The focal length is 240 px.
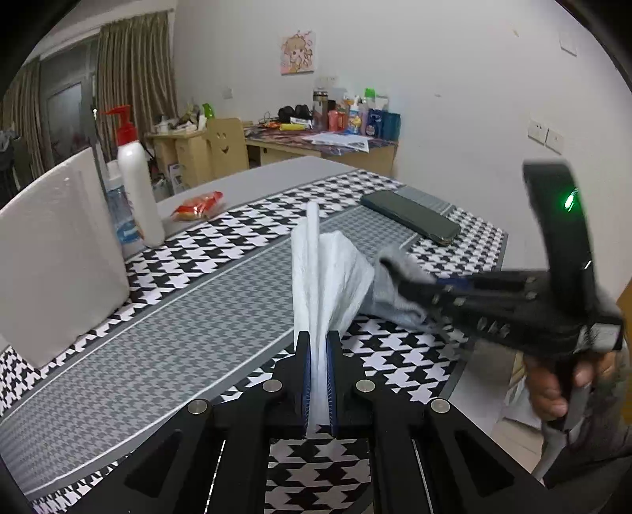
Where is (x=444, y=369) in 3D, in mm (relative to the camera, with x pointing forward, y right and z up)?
(171, 105, -77)

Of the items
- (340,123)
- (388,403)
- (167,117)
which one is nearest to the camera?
(388,403)

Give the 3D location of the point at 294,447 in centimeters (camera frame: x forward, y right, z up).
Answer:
(12.7, -1.5, -11.0)

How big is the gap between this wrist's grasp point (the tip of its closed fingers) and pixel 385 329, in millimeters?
93

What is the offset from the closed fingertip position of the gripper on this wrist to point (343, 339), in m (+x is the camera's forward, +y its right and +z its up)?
(0.064, 0.021, -0.018)

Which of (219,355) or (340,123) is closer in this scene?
(219,355)

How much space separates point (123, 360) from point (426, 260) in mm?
346

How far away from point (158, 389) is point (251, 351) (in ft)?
0.280

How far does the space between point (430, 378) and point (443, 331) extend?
0.053 m

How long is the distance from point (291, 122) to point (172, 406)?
1.294 metres

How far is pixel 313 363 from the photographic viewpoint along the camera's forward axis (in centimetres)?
10.2

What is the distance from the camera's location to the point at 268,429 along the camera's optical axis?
2.43 inches

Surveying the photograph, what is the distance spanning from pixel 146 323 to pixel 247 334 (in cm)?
10.7

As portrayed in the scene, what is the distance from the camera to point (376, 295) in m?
0.191

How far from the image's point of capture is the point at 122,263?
22.9cm

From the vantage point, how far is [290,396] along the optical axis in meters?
0.074

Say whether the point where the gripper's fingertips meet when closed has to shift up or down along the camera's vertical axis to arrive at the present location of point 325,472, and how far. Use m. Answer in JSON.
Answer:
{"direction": "down", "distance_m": 0.087}

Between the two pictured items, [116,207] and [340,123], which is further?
[340,123]

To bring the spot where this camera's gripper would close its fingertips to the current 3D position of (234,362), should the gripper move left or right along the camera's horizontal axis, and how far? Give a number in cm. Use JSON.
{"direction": "left", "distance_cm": 6.4}

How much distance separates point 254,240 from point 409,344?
0.707 ft

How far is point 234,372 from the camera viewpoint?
16.6cm

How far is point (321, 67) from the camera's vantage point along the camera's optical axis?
1.039 metres

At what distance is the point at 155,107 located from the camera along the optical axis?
7.298 feet

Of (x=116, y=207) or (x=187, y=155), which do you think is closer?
(x=116, y=207)

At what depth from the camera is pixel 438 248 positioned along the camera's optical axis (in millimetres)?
303

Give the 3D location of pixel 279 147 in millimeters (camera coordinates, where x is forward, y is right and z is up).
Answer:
(803, -140, 471)

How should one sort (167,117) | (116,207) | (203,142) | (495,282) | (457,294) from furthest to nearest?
(167,117)
(203,142)
(116,207)
(495,282)
(457,294)
